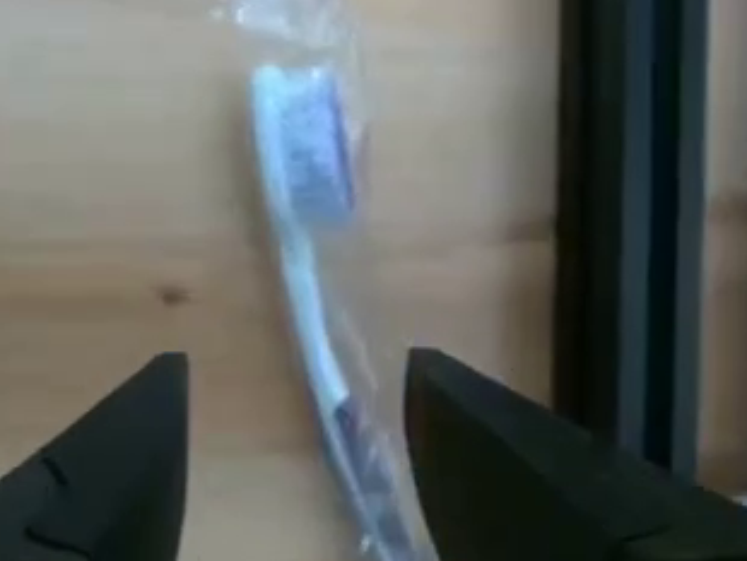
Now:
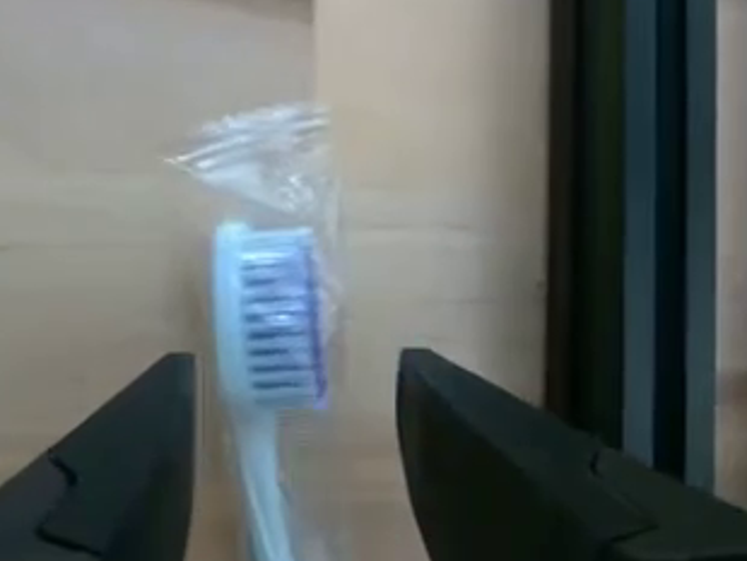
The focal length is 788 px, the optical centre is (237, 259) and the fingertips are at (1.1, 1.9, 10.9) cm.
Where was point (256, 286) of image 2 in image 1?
[290, 117]
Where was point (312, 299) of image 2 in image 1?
[339, 129]
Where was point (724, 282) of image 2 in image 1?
[715, 118]
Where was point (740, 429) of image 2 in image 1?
[729, 245]
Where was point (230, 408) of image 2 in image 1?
[273, 223]
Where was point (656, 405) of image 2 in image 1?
[651, 249]
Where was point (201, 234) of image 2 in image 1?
[243, 75]
